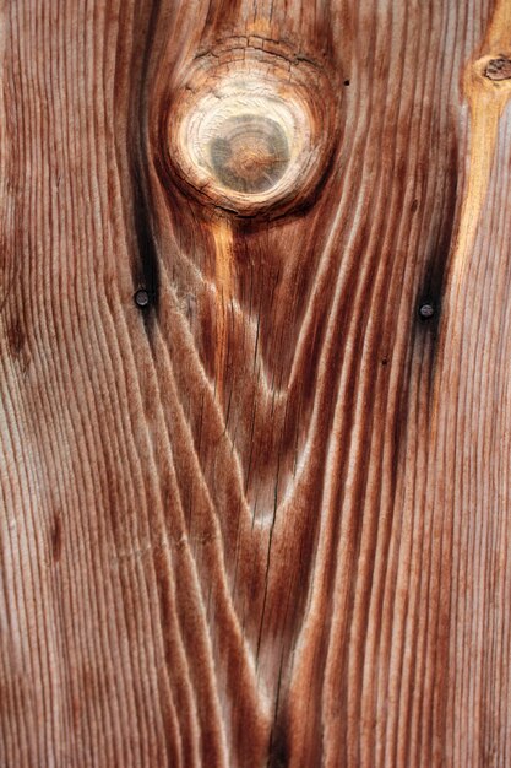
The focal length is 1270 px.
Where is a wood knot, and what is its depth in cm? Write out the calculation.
Location: (251, 130)
Edge pixels: (177, 182), (329, 79)
Apparent span = √((329 - 177)² + (182 - 79)²) = 184 px
True span ≈ 5.0 cm
Depth = focal length · true span / apparent span = 1270 · 5.0 / 184 = 34.5 cm
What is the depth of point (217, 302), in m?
0.360
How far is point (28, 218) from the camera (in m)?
0.362
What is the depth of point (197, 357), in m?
0.362
